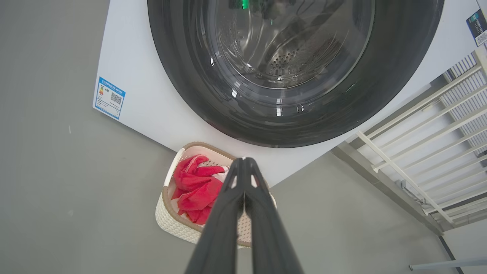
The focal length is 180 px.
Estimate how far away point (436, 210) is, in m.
1.885
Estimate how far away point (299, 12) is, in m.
0.348
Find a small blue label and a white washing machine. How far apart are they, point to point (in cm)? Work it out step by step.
Small blue label: at (110, 95), depth ≈ 49.2 cm
White washing machine: at (257, 77), depth ≈ 43.7 cm
Difference in the image plane ≈ 39.8 cm
Depth difference = 49.2 - 43.7 = 5.5 cm
Distance = √(difference in the image plane² + depth difference²) = √(39.8² + 5.5²) = 40.2 cm
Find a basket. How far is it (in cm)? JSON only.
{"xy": [173, 223], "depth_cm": 39.7}
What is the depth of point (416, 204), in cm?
186.7
